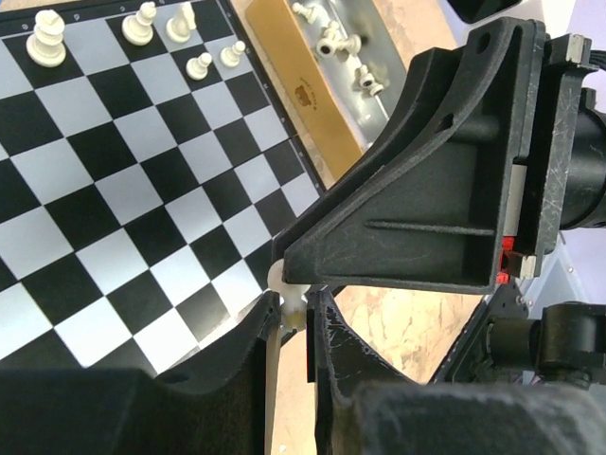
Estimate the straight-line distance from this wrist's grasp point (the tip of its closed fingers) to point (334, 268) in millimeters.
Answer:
17

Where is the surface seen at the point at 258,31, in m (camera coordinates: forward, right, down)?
(0.368, -0.040, -0.175)

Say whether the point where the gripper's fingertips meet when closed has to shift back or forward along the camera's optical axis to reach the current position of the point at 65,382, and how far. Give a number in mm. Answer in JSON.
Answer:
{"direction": "back", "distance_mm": 115}

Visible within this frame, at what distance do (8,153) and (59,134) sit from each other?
29 mm

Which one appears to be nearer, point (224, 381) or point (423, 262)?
point (224, 381)

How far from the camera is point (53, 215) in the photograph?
0.817 ft

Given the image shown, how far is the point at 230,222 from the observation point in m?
0.316

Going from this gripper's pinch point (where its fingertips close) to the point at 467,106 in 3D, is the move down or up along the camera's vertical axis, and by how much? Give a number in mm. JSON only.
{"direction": "up", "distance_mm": 69}

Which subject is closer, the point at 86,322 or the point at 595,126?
the point at 595,126

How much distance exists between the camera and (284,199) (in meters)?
0.348

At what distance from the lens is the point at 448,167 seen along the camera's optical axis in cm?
15.4

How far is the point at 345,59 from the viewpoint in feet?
1.417

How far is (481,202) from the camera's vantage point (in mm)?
153

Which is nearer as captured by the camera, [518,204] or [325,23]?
[518,204]

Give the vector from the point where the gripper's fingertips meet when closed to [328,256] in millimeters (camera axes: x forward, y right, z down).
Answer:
(3, 10, -16)

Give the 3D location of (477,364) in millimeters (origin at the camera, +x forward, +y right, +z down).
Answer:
(482, 213, 167)

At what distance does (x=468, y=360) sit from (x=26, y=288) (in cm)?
45.0

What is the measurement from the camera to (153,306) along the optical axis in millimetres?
275

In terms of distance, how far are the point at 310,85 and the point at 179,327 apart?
22.7 cm

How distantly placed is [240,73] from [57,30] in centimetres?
13.9

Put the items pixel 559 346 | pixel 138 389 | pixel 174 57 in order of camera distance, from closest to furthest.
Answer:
pixel 138 389 → pixel 174 57 → pixel 559 346

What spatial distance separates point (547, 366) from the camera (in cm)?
41.6

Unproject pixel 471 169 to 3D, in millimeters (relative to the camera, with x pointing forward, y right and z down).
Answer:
(156, 66, -23)

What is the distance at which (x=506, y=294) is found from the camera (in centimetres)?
55.1

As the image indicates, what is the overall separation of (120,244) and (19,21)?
5.73 inches

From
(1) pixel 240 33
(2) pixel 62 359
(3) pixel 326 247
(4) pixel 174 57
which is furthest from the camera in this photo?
(1) pixel 240 33

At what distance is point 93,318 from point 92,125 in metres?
0.122
